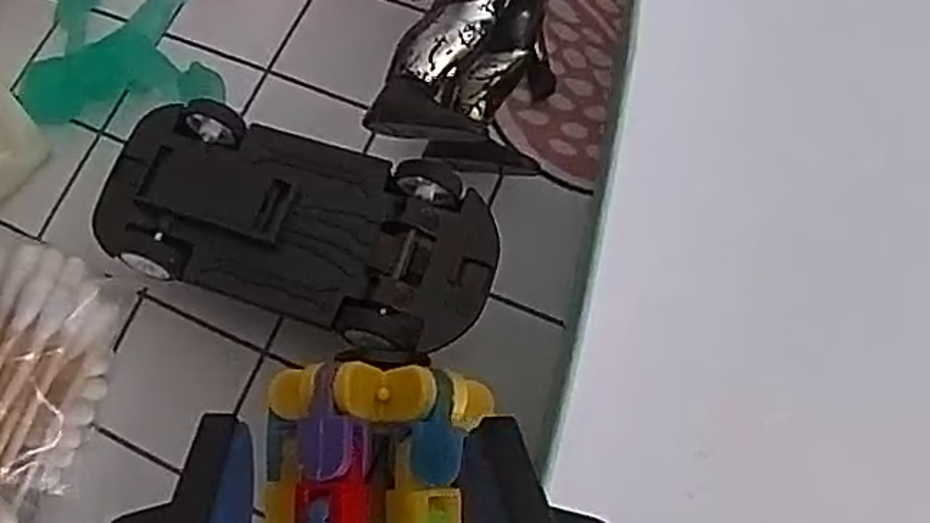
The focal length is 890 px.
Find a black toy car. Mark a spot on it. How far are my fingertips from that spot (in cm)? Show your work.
Where the fingertips would meet: pixel (357, 454), depth ≈ 12.9 cm
Black toy car: pixel (305, 229), depth ≈ 16.1 cm
Forward = object depth - fingertip depth = 16.1 - 12.9 = 3.2 cm
Right of the fingertips ≈ -0.9 cm
Down from the fingertips ≈ -3.3 cm
Straight-line distance = sqrt(forward^2 + right^2 + down^2) = sqrt(3.2^2 + (-0.9)^2 + (-3.3)^2) = 4.7 cm
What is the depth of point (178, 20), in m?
0.212
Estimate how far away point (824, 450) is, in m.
0.157
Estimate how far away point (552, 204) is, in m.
0.185
